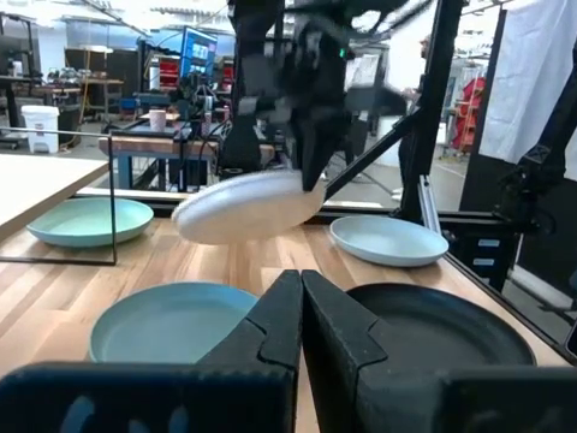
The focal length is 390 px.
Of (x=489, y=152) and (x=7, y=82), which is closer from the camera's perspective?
(x=489, y=152)

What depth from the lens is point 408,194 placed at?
0.801m

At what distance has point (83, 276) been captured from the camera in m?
0.498

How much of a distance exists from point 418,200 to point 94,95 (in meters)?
4.301

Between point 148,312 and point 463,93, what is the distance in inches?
181.52

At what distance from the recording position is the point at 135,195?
2.653 feet

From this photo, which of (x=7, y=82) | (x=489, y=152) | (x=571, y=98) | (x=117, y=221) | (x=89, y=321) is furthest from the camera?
(x=7, y=82)

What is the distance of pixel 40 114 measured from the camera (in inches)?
146.14

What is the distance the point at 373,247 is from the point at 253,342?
64.7 cm

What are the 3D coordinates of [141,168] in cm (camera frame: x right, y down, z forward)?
(-84.8, -27.3, 219.6)

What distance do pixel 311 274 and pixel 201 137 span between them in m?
1.823

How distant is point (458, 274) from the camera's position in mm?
609

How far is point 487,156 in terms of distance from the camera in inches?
116.19

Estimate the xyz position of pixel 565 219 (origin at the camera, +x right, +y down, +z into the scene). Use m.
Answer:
(1.733, 0.020, 2.509)

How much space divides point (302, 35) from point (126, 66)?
14.450ft

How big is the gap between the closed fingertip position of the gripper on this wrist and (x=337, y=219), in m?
0.690

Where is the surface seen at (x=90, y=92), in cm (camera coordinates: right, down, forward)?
(-215.4, -135.4, 411.9)

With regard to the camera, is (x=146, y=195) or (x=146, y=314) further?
(x=146, y=195)

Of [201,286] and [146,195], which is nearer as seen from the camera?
[201,286]

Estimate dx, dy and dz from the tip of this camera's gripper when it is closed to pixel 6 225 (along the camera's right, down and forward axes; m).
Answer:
(-0.209, -0.014, 0.160)

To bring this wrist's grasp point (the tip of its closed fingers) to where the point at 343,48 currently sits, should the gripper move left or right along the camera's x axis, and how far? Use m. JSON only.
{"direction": "right", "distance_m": 0.047}

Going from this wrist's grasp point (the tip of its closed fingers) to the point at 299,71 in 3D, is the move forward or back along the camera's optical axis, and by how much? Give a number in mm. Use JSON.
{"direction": "forward", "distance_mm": 251}

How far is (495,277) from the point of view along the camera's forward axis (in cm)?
87.6

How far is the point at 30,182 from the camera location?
0.367m

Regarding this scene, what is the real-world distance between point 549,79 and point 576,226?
90.9 centimetres

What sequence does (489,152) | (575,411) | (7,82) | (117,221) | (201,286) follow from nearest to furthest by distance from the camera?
(575,411) < (201,286) < (117,221) < (489,152) < (7,82)

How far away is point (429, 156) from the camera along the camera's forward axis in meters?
0.787
